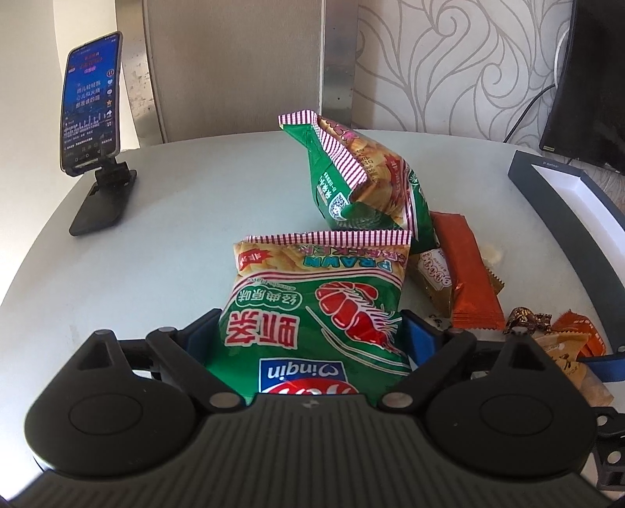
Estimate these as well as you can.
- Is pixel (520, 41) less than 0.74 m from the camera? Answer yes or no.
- yes
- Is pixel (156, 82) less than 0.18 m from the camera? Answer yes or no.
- no
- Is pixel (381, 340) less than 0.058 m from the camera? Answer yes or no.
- no
